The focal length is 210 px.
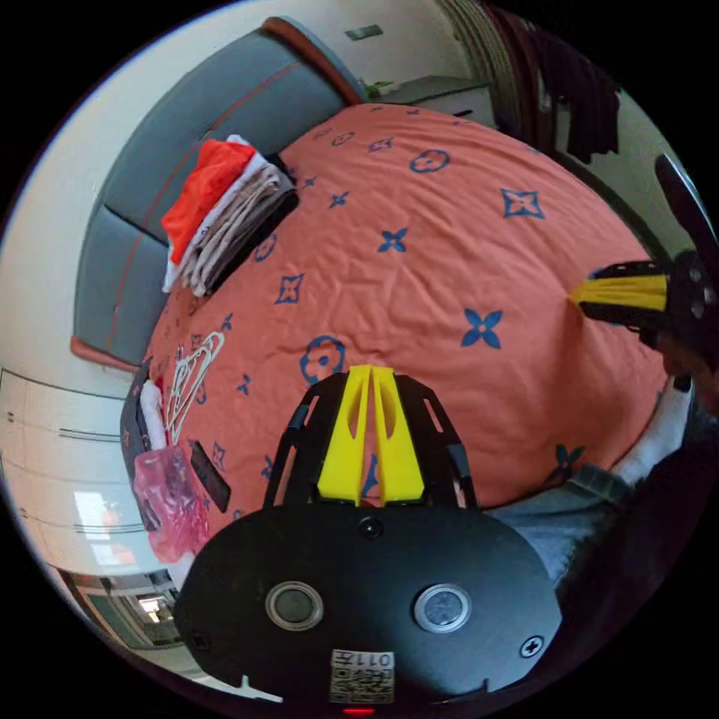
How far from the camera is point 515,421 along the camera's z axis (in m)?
0.17

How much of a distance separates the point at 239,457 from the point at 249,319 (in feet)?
0.87

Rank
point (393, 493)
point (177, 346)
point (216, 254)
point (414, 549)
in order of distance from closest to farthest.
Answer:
1. point (414, 549)
2. point (393, 493)
3. point (216, 254)
4. point (177, 346)

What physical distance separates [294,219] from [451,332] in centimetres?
40.3

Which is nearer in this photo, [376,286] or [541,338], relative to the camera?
[541,338]

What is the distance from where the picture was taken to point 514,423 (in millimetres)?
165

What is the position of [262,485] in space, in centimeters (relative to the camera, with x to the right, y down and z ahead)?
(-16.5, 19.6, 28.5)

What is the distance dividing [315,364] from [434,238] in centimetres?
22.7

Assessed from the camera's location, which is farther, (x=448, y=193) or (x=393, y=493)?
(x=448, y=193)

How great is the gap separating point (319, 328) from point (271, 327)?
0.11m

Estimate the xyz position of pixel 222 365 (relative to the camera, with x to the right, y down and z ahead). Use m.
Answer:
(-0.301, 0.000, 0.388)

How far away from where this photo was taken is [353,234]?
28.7 cm

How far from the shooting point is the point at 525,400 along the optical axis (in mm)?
163

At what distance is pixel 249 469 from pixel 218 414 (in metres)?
0.15

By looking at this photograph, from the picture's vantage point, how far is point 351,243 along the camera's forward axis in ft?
0.94

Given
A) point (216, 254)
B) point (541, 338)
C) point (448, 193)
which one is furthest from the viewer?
point (216, 254)

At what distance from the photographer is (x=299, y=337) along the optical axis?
30.1 cm

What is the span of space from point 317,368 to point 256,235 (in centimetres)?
39.2

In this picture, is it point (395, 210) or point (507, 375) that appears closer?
point (507, 375)

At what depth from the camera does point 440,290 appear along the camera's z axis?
8.49 inches

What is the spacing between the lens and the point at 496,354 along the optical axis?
0.18 meters

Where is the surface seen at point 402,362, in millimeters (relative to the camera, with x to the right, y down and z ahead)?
(42, -2, 226)

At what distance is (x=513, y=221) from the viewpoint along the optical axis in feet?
0.59
